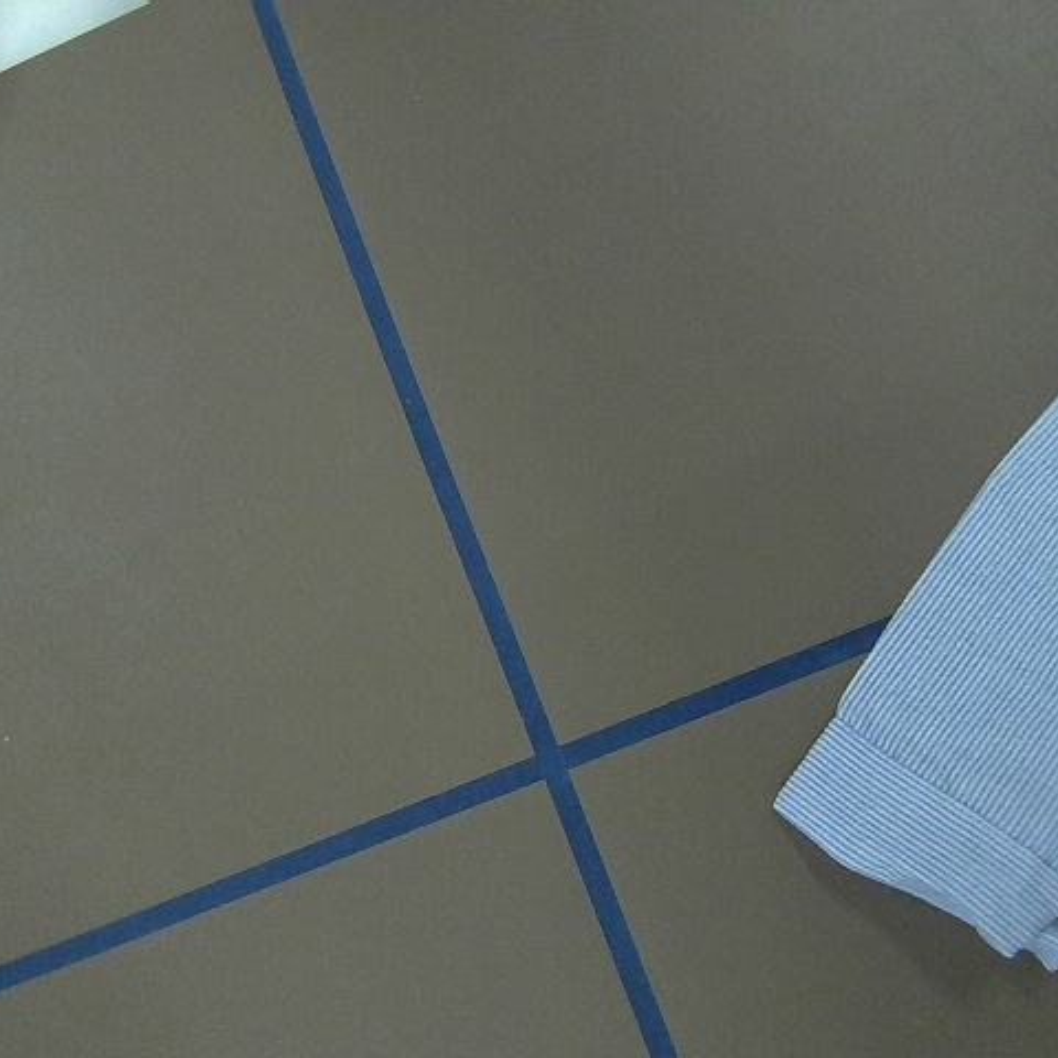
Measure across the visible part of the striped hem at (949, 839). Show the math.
Actual span ≈ 3.8 cm
Endpoints: (912, 894), (971, 809)
Span in the image = √((971 - 912)² + (894 - 809)²) = 103 px
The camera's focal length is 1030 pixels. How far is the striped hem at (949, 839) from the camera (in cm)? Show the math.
Depth = focal length · actual span / span in the image = 1030 · 3.8 / 103 = 38.0 cm
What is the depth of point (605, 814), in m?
0.410
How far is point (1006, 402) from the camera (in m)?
0.413
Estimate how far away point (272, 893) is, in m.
0.423
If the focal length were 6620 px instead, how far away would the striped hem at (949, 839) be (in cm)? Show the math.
Depth = focal length · actual span / span in the image = 6620 · 3.8 / 103 = 244.2 cm
